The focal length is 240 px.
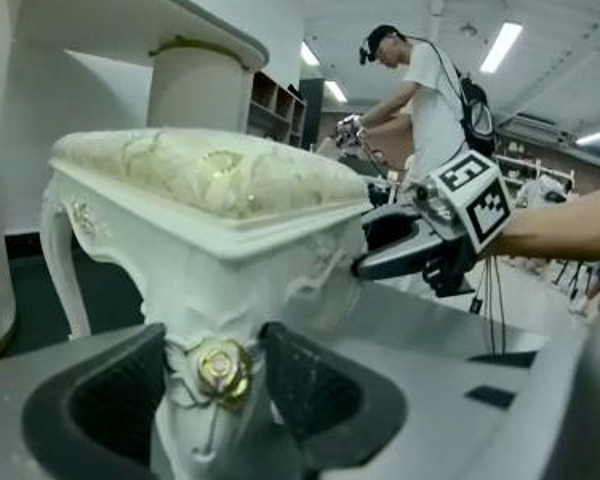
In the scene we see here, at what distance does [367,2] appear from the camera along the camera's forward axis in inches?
85.63

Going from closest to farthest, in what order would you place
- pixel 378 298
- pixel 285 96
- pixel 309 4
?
pixel 378 298 < pixel 285 96 < pixel 309 4

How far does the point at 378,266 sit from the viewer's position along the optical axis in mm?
231

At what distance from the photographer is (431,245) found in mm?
238

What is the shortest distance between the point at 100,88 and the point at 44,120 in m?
0.240

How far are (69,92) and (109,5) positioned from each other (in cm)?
42.2

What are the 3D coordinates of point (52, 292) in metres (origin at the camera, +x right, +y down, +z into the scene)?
(-0.640, 0.172, 0.424)

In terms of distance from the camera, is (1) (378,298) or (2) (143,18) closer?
(2) (143,18)

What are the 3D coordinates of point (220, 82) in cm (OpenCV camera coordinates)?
(-19.3, -42.7, 54.1)

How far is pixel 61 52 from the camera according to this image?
36.9cm

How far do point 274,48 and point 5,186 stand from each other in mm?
1872

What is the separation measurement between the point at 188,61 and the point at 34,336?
0.768 metres

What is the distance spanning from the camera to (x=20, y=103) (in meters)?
0.318

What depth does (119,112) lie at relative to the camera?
0.649 m

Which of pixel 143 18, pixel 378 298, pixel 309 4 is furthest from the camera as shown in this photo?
pixel 309 4

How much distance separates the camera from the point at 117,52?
18.27 inches

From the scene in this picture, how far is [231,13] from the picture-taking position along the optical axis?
99.4 centimetres

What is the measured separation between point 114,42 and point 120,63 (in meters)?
0.236

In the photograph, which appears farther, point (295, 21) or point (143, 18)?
point (295, 21)

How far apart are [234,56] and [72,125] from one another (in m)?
0.600

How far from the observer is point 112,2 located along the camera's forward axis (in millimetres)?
242

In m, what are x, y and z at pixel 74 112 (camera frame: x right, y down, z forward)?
(-0.724, -0.422, 0.494)

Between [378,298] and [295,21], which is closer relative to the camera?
[378,298]
